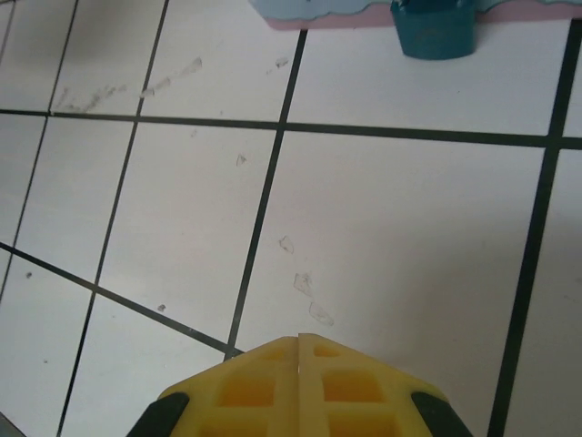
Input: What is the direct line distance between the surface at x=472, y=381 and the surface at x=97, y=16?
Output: Approximately 29.8 cm.
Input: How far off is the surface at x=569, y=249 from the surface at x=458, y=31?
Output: Approximately 7.5 cm.
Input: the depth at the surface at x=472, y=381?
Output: Approximately 11.1 cm.
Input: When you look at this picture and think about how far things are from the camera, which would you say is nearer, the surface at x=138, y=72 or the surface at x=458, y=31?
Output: The surface at x=458, y=31.
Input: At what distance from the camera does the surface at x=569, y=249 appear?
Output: Approximately 10.4 cm.
